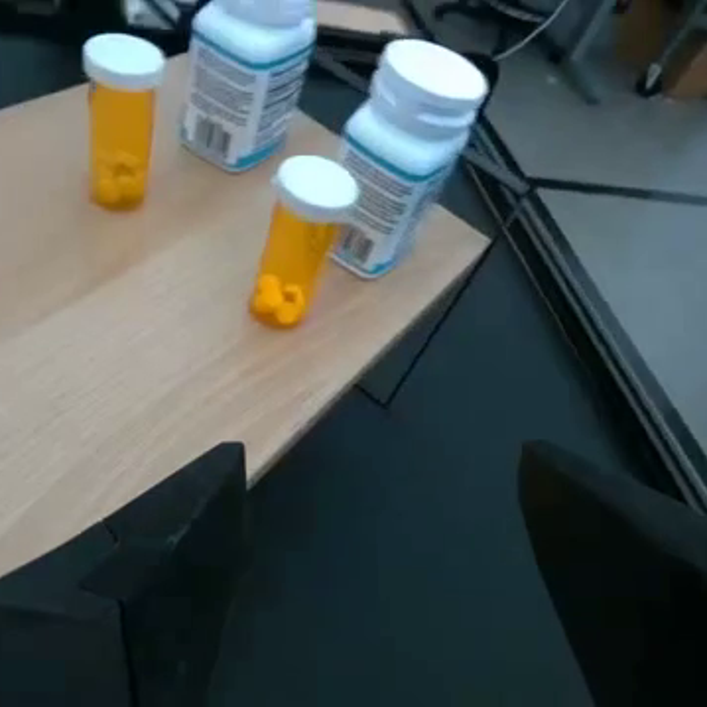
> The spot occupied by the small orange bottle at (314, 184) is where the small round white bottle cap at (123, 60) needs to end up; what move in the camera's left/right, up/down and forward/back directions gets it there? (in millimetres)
65 to the right, 47 down and 16 back
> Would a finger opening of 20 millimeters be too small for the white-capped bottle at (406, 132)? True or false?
True.
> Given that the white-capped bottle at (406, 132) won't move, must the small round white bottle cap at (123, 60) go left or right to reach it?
right
